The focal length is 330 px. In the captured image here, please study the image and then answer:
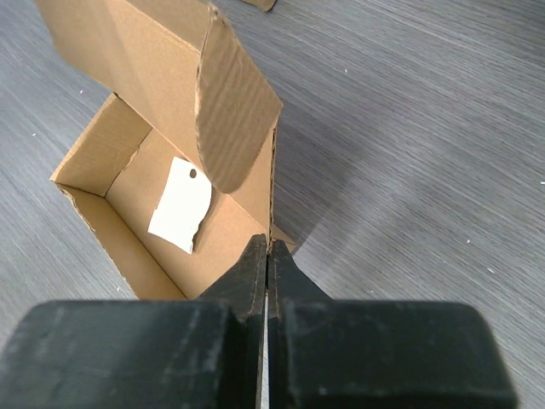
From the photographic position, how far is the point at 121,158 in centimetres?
29.4

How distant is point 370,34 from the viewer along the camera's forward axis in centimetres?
25.7

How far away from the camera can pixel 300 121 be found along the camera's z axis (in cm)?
26.4

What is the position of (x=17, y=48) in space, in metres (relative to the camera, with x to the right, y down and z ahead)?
(-0.300, -0.181, 0.386)

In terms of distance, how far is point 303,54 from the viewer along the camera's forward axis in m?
0.272

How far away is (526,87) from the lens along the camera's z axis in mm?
218

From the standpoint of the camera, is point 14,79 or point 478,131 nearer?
point 478,131

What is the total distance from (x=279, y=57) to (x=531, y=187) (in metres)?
0.206

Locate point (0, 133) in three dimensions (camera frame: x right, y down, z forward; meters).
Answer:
(-0.308, -0.080, 0.372)

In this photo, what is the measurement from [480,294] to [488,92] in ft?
0.442

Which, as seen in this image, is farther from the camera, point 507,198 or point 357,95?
point 357,95

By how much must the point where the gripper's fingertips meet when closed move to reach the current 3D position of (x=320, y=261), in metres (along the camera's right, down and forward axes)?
(0.037, 0.023, 0.093)

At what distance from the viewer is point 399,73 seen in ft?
0.804

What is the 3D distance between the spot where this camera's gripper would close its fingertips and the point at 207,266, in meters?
0.127

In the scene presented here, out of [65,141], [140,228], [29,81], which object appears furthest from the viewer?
[29,81]

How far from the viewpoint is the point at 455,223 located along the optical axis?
0.219m

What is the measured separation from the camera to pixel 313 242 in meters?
0.246

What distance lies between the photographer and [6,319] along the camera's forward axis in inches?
12.84

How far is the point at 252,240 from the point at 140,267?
15.4 cm

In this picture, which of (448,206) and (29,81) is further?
(29,81)

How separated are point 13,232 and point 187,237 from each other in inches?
8.49

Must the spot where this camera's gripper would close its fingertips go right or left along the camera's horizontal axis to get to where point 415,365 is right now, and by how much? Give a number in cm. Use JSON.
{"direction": "right", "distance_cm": 1.6}

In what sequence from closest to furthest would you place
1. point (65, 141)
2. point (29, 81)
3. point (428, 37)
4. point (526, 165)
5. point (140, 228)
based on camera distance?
point (526, 165) → point (428, 37) → point (140, 228) → point (65, 141) → point (29, 81)

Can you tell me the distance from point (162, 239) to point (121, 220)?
0.152ft

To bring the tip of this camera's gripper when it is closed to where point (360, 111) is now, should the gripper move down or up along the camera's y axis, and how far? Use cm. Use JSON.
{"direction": "up", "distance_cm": 8.8}

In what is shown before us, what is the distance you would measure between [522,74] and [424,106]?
0.206ft

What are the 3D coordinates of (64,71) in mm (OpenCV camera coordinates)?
(-226, -144, 356)
